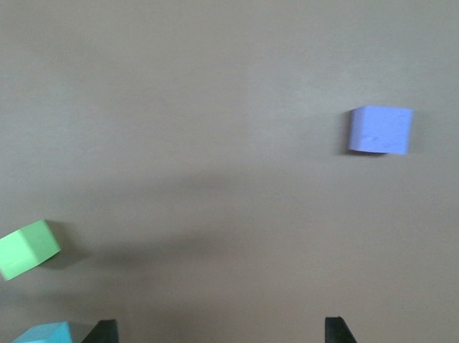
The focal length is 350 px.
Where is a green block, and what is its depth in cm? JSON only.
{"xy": [31, 245], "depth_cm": 51.5}
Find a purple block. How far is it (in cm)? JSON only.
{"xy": [380, 128], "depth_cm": 45.2}
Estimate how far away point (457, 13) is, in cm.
47.9
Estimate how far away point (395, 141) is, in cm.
45.3
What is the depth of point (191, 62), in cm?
51.3
